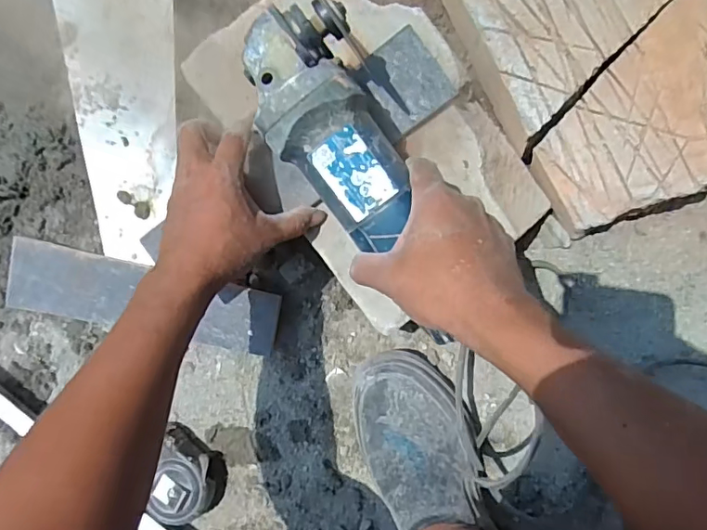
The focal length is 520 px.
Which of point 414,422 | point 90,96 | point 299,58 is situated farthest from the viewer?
point 90,96

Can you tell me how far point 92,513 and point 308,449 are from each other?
0.278m

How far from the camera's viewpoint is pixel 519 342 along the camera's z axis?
286 mm

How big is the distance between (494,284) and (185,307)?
20.5 cm

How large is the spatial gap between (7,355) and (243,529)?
314 mm

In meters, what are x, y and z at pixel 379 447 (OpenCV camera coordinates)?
(0.025, 0.166, 0.473)

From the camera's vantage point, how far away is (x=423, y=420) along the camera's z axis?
0.479 meters

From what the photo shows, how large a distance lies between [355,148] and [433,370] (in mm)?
247

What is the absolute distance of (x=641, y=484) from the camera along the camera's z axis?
261 millimetres

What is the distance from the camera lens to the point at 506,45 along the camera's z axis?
42.9 cm

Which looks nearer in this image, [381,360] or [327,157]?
[327,157]

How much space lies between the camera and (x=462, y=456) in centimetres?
47.9

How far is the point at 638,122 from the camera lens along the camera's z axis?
429 millimetres

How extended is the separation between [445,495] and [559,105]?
347mm

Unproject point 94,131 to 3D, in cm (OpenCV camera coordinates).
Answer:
(-25.7, -13.3, 53.1)

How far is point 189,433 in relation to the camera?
0.552 m

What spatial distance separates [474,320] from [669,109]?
284 millimetres

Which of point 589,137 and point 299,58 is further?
point 589,137

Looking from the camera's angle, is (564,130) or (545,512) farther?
(545,512)

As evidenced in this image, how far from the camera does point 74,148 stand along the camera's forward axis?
0.548 meters

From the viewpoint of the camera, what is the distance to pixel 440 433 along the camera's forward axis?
48.0cm

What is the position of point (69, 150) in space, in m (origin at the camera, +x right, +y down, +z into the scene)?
(-0.292, -0.118, 0.550)

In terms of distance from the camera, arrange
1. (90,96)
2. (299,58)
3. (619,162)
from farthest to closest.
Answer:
(90,96), (619,162), (299,58)
